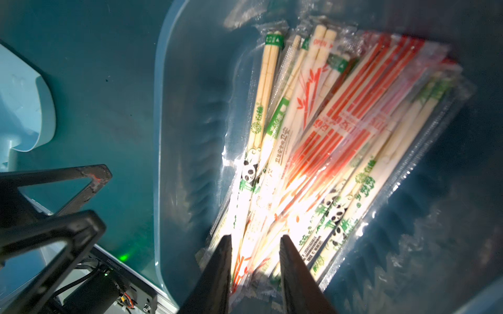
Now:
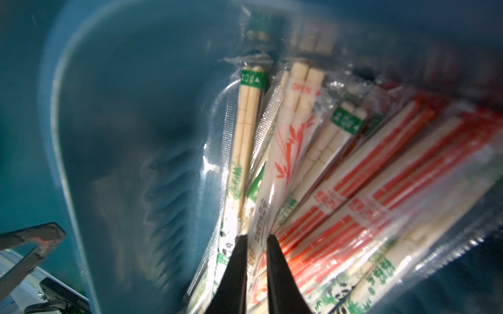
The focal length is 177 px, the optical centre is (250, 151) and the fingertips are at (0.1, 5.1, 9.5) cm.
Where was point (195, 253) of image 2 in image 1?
[218, 199]
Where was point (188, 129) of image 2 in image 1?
[221, 85]
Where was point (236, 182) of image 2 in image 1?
[259, 118]
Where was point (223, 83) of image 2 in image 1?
[250, 47]
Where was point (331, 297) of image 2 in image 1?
[328, 220]
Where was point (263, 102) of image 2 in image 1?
[279, 59]
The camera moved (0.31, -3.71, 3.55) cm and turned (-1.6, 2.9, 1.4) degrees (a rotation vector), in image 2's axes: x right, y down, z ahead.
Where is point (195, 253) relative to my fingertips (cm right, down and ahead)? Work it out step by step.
Match in image 1: (218, 199)
Lens distortion: small
With the camera's turn undone = (218, 199) rotated by (1.6, -2.9, -1.4) degrees = (210, 195)
Disparity in y = 195 - 253 = -58 px
Pixels from centre = 195 - 151 = 44 px
Depth = (focal length × move down - pixels from centre × move ahead) / disparity = (177 × (-3.71) - 44 × 3.55) / (-58) = (-656.67 - 156.2) / (-58) = -812.87 / (-58) = 14.0 cm
Right of the camera ≈ -4.4 cm
Down from the camera ≈ 7.6 cm
Offset = (right, down, depth) - fingertips = (-4.4, 7.6, 14.0) - (0.1, 5.1, 9.5) = (-4.5, 2.5, 4.5) cm
Between the fingers? no
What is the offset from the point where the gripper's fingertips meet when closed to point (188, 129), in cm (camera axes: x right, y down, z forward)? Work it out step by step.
Match in image 1: (221, 85)
Lens distortion: small, but non-square pixels can throw off triangulation
Depth by eye ≈ 9.0 cm
Right of the camera = (x - centre x) × depth / focal length = (188 - 250) × 9.0 / 177 = -3.2 cm
Down from the camera = (y - centre y) × depth / focal length = (129 - 151) × 9.0 / 177 = -1.1 cm
Offset = (right, down, depth) - fingertips = (-3.2, -1.1, 9.0) - (0.1, 5.1, 9.5) = (-3.3, -6.2, -0.5) cm
Between the fingers? no
